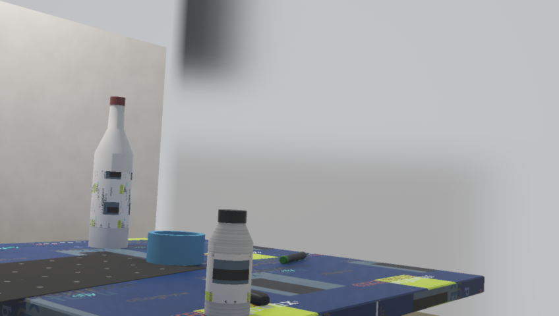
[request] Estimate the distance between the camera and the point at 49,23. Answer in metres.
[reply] 1.37 metres
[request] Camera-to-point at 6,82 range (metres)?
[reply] 1.29 metres
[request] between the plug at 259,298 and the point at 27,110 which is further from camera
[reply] the point at 27,110
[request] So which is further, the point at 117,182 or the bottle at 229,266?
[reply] the point at 117,182
